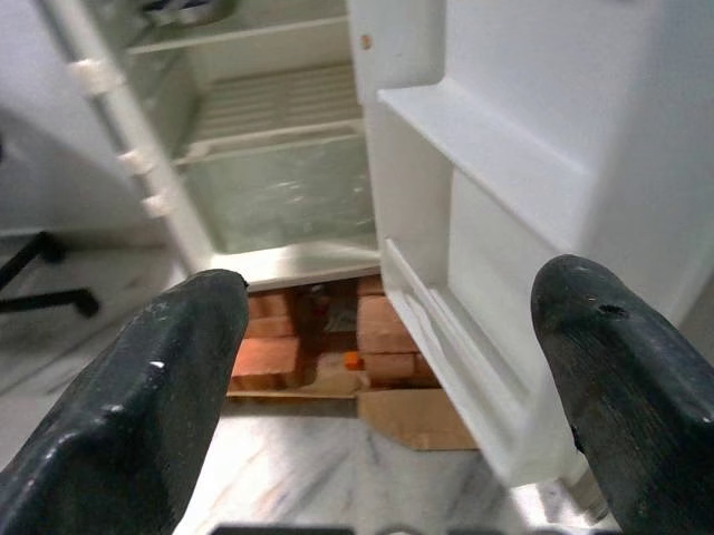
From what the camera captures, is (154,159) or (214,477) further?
(214,477)

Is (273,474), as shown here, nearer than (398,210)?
No

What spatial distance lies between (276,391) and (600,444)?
88.6 cm

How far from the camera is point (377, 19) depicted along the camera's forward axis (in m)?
0.439

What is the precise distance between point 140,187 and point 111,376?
68.0 centimetres

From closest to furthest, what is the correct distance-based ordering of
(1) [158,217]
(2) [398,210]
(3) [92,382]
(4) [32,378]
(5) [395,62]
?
(3) [92,382]
(5) [395,62]
(2) [398,210]
(1) [158,217]
(4) [32,378]

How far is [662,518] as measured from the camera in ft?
0.202

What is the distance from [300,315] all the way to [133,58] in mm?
562

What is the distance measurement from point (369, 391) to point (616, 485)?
811mm

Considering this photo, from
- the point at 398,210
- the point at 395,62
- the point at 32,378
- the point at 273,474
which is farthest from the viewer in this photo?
the point at 32,378

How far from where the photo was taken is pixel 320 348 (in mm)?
988

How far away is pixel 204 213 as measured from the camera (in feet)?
2.667

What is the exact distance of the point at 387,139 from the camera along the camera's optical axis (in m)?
0.523

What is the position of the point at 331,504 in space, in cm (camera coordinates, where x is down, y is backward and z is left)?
(41.0, -77.8, 4.6)

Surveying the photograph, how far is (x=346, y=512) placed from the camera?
2.516ft

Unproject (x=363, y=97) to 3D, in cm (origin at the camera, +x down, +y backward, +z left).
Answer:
(-19.4, -50.1, -0.5)

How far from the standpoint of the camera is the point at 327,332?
101.4cm

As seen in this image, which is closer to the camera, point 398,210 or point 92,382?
point 92,382

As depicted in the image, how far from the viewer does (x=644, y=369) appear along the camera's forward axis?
0.063 m

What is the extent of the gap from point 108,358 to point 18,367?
126.7 centimetres

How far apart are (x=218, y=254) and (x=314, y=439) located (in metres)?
0.403

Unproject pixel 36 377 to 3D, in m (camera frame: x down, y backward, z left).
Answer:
(0.247, -1.021, 0.741)

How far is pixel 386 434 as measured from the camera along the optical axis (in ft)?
2.744
